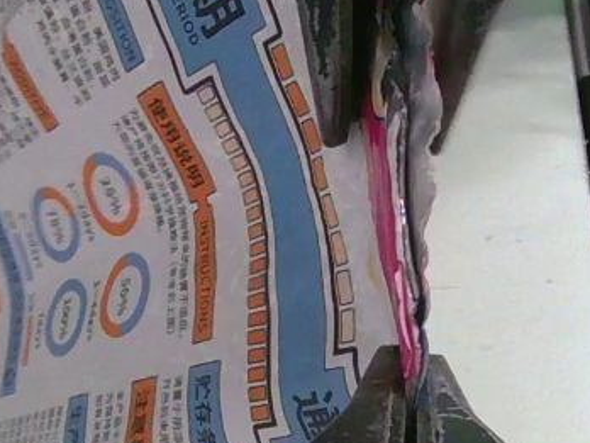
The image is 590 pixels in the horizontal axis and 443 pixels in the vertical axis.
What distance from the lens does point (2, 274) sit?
268mm

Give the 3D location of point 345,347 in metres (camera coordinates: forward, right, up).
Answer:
(0.153, 0.011, -0.026)

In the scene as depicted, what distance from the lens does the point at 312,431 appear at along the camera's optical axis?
157 mm

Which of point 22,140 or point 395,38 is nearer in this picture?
point 395,38

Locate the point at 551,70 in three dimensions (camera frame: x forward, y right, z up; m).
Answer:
(0.458, 0.166, 0.098)

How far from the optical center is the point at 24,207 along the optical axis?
0.828 ft

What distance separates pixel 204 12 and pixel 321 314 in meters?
0.081

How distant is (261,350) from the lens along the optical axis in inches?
6.77

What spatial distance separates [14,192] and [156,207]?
2.78 inches

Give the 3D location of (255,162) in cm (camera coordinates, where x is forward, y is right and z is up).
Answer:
(18.0, -0.9, 1.4)

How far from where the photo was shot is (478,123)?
445 millimetres

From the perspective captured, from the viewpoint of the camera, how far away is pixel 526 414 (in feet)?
1.314

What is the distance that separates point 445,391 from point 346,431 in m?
0.024

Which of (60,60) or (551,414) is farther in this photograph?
(551,414)

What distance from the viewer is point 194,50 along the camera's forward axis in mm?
192

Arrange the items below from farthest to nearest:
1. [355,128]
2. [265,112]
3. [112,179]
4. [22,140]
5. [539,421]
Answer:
[539,421] > [22,140] > [112,179] > [265,112] > [355,128]

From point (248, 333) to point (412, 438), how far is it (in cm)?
8.1

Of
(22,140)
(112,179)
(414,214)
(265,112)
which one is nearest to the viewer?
(414,214)

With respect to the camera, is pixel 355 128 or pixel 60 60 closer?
pixel 355 128

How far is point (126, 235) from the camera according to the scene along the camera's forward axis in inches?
8.58

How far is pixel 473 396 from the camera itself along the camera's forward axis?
1.318ft

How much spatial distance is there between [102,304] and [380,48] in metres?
0.127
